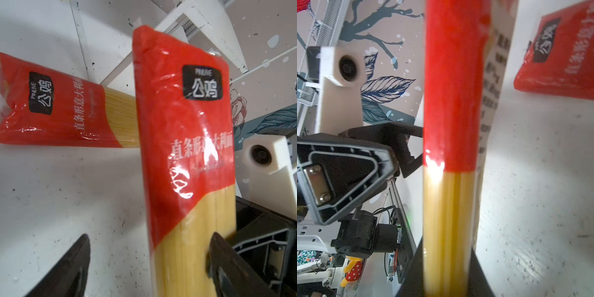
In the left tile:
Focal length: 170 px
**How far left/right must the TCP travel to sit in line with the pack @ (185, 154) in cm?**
Probably 2.1 centimeters to the right.

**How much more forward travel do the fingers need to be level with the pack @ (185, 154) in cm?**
That'd be 1.9 centimeters.

